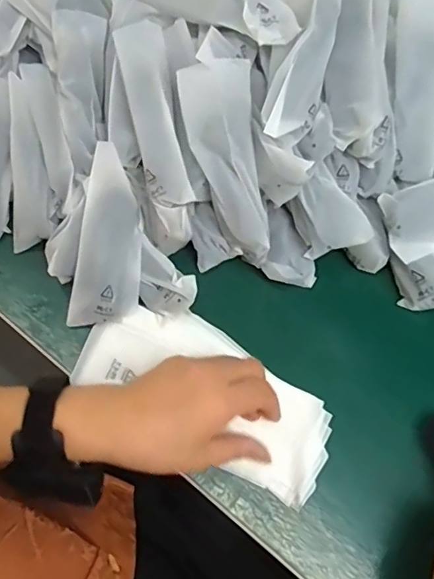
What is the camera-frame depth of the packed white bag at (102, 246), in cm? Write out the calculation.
Opposite edges: (113, 144), (85, 326)
Actual size across the line of sight ≈ 15.7 cm
Apparent size = √((113 - 85)² + (326 - 144)²) = 184 px
Focal length ≈ 510 px
Depth = focal length · actual size / apparent size = 510 · 15.7 / 184 = 43.5 cm
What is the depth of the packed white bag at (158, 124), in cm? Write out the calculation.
Opposite edges: (135, 22), (171, 205)
Actual size across the line of sight ≈ 15.3 cm
Apparent size = √((171 - 135)² + (205 - 22)²) = 187 px
Depth = focal length · actual size / apparent size = 510 · 15.3 / 187 = 41.7 cm
